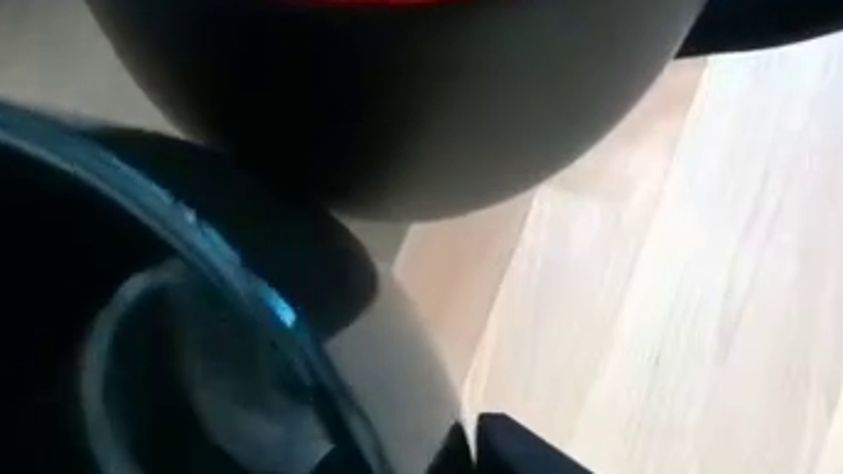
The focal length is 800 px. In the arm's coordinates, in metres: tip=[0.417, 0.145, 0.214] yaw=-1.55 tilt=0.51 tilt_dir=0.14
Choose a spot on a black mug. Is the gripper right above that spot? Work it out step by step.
Black mug: at (394, 23)
Spot straight below the gripper: (420, 438)
Offset right in the picture ≈ -0.004 m
Offset up in the picture ≈ 0.043 m
Picture right, in the arm's axes = (cos(yaw), sin(yaw)) = (cos(-1.55), sin(-1.55)) = (0.021, -1.000)
Picture up, in the arm's axes = (-sin(yaw), cos(yaw)) = (1.000, 0.021)
Move = offset right × picture right + offset up × picture up = -0.004 × (0.021, -1.000) + 0.043 × (1.000, 0.021) = (0.043, 0.005) m
Goal = tip + move = (0.417, 0.145) + (0.043, 0.005) = (0.460, 0.150) m
Length of the move = √(0.043² + 0.005²) = 0.043 m
Lined up (within 0.02 m)? 0.043 ≥ 0.02, so no
